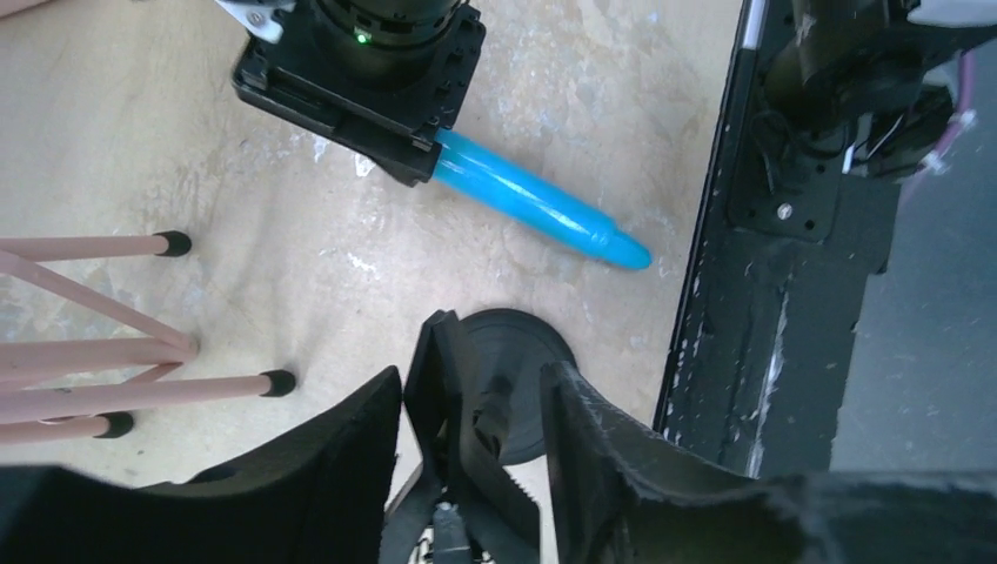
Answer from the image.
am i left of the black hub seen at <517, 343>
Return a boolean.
True

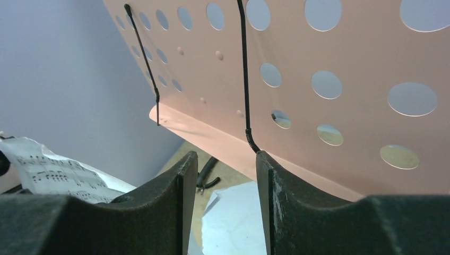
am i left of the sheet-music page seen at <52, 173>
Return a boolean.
False

